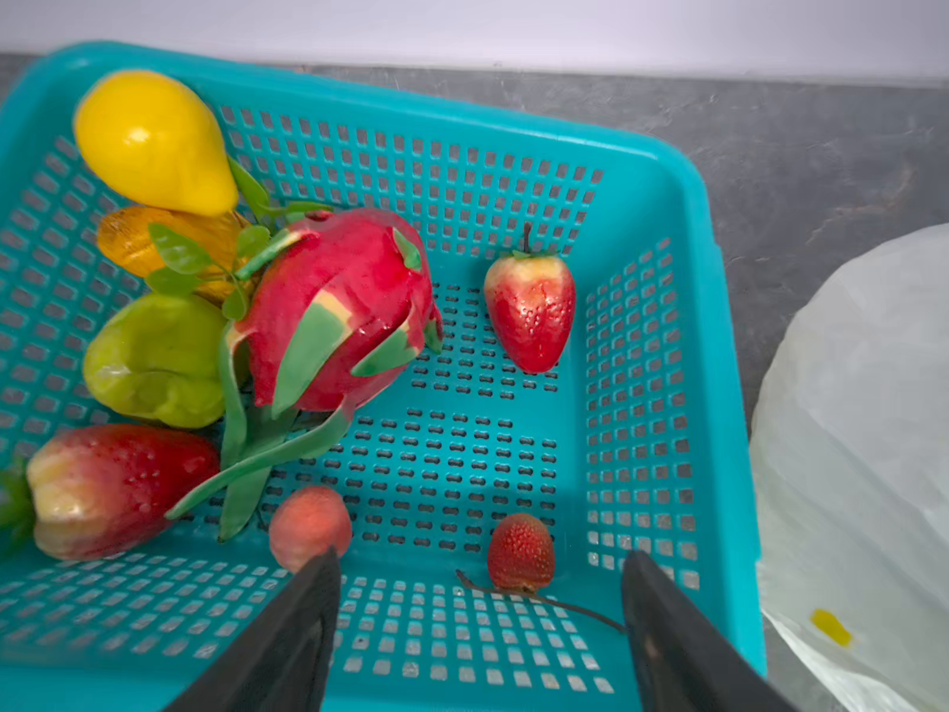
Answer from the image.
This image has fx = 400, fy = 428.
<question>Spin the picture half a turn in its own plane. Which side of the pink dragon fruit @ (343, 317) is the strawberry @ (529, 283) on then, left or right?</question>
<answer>left</answer>
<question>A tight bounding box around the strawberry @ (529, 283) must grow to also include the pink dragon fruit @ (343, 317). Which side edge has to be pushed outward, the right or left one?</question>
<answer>left</answer>
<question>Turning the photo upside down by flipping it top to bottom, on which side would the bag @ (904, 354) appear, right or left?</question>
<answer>right</answer>
